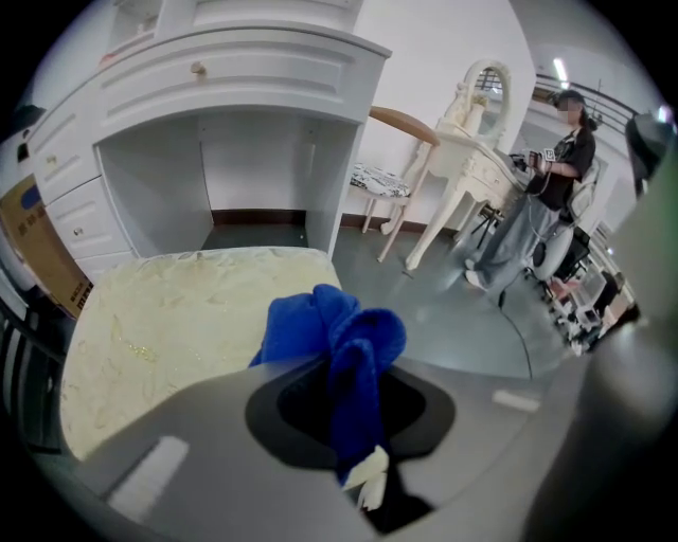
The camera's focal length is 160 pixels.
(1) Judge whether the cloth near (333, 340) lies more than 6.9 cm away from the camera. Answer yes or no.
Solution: Yes.
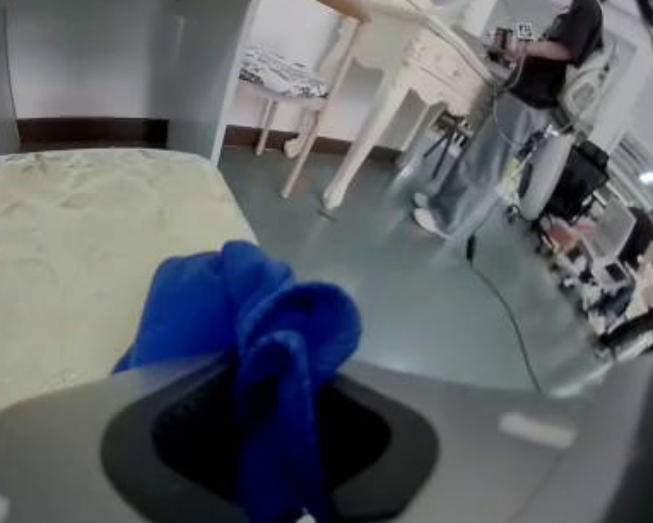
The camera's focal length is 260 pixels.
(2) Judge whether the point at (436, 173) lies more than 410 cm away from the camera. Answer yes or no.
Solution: No.
